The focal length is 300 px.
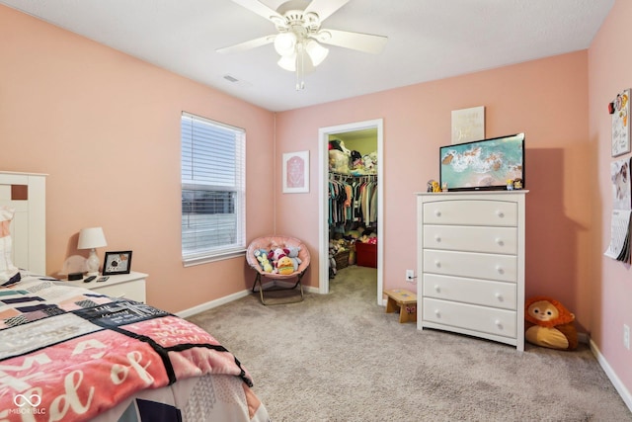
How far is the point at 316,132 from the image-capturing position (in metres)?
3.88

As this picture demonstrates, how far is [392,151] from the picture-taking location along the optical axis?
133 inches

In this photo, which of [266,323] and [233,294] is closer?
[266,323]

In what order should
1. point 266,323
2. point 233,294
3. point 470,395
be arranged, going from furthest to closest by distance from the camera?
1. point 233,294
2. point 266,323
3. point 470,395

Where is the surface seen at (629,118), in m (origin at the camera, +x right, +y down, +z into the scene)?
(1.78, -0.53, 1.71)

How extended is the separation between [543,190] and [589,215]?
374 mm

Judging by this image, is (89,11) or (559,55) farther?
(559,55)

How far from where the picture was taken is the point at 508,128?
9.13 feet

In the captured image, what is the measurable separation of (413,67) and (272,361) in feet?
9.19

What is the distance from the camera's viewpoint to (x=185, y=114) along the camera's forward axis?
3068 millimetres

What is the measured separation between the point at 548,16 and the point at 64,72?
3456mm

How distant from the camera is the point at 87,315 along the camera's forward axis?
43.4 inches

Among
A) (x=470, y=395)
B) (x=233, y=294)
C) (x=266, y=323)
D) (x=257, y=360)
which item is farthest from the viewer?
(x=233, y=294)

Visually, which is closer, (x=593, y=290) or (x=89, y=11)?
(x=89, y=11)

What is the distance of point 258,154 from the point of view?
3.96 metres

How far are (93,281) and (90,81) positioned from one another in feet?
5.05

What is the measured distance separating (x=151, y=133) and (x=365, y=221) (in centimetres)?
353

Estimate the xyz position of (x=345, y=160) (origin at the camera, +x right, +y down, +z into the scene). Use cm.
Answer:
(48, -83, 494)

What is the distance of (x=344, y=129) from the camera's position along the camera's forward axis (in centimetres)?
369

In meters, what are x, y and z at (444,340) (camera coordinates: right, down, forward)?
(1.08, 1.08, 2.52)

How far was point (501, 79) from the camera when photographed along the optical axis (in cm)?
281

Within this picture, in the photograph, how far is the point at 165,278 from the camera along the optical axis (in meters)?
2.91

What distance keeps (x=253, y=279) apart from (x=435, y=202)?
2469 millimetres
